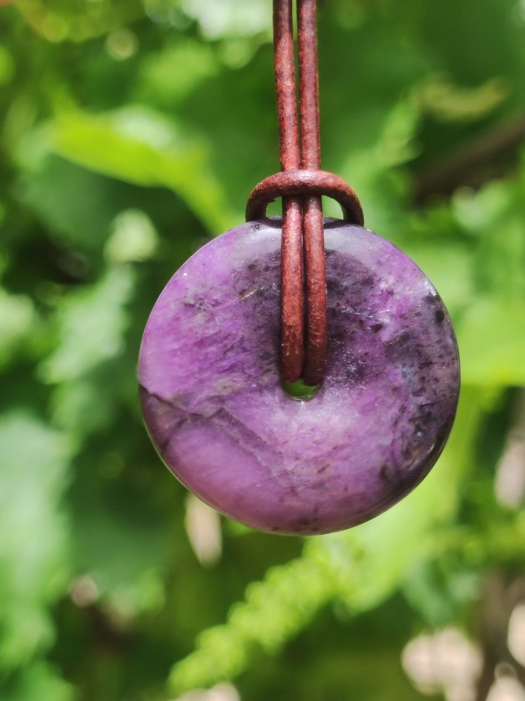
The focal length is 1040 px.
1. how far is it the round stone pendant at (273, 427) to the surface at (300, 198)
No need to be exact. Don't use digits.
two centimetres
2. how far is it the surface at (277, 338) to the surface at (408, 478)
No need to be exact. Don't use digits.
two centimetres
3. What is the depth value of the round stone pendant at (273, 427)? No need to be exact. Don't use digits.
ten centimetres
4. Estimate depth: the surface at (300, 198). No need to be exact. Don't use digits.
ten centimetres
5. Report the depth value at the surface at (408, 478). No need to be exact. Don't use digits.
eleven centimetres
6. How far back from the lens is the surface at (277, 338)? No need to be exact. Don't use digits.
ten centimetres
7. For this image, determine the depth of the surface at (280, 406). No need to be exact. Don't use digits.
ten centimetres
